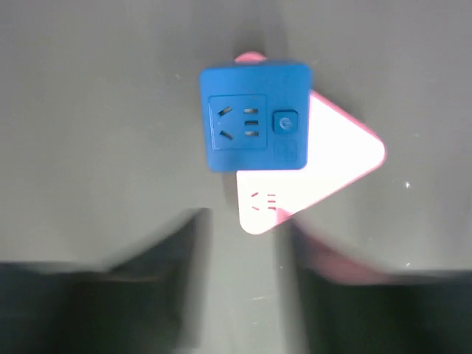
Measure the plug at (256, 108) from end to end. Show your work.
Real size ≈ 5.8 cm
Endpoints: (255, 64), (258, 170)
Size in pixels = √((258 − 255)² + (170 − 64)²) = 106 px
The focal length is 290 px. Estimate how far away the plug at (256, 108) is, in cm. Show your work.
Depth = focal length × real size / size in pixels = 290 × 5.8 / 106 = 15.9 cm
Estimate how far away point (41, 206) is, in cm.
27.5
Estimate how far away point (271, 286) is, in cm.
33.4
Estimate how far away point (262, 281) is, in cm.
33.0
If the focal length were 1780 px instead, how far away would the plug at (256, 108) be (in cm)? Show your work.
Depth = focal length × real size / size in pixels = 1780 × 5.8 / 106 = 97.4 cm
